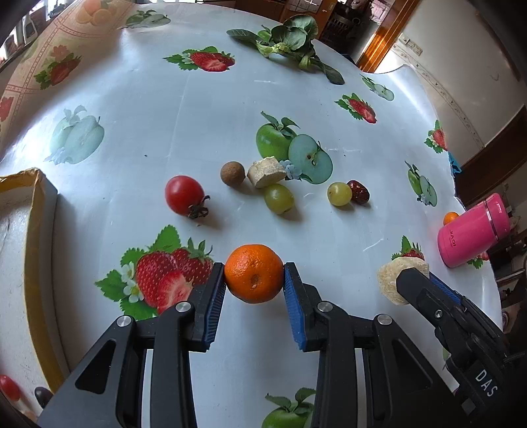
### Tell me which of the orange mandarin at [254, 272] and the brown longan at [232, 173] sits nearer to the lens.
The orange mandarin.

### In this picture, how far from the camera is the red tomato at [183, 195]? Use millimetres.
138 mm.

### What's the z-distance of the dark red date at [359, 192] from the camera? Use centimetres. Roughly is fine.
19 cm.

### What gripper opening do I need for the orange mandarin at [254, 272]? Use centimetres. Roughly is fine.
3 cm.

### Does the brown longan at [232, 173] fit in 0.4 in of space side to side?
Nope.

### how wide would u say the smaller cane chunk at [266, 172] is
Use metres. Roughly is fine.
0.03 m.

